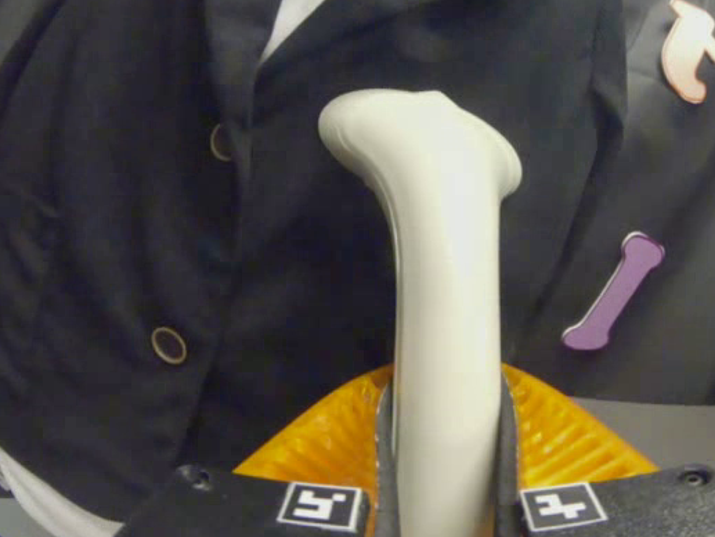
Euclidean the dark jacket located at <109, 212>–the cream garment steamer located at <441, 295>: 18.4 cm
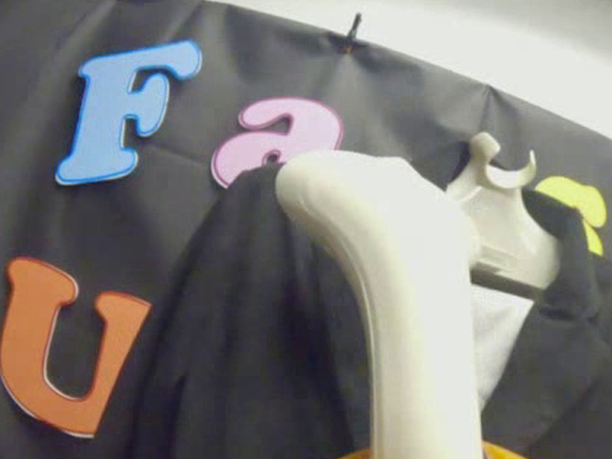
Euclidean the dark jacket located at <249, 365>–the spot at <289, 356>: 2.4 cm
